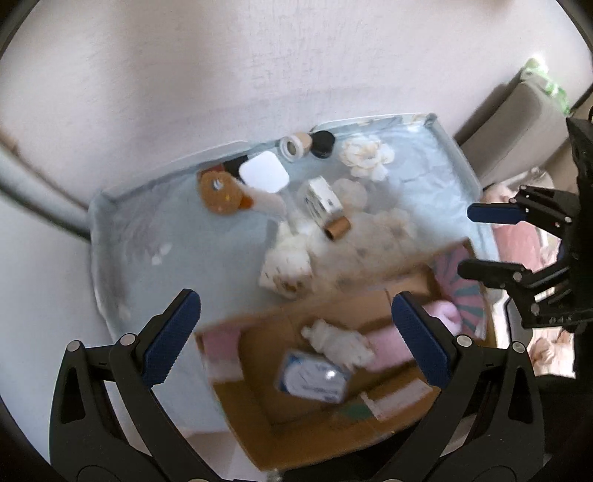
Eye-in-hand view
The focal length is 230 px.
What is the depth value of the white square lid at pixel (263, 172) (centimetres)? It's roughly 30.9 cm from the lens.
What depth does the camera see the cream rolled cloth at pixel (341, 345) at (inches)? Depth: 9.3 in.
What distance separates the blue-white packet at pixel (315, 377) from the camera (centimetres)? Estimated at 23.2 cm.
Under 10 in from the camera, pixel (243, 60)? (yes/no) Yes.
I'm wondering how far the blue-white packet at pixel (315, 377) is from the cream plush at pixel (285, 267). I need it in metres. They're about 0.142 m apart.
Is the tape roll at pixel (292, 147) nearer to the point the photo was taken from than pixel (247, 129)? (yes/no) No.
